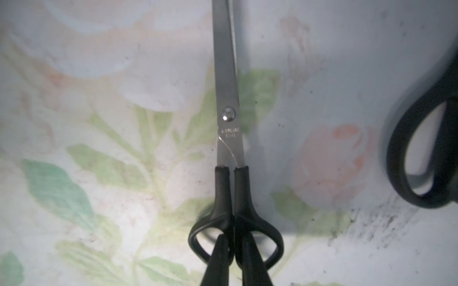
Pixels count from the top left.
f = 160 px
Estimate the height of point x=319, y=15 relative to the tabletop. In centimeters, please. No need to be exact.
Roughly 0 cm.
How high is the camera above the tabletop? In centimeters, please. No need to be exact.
Roughly 8 cm.
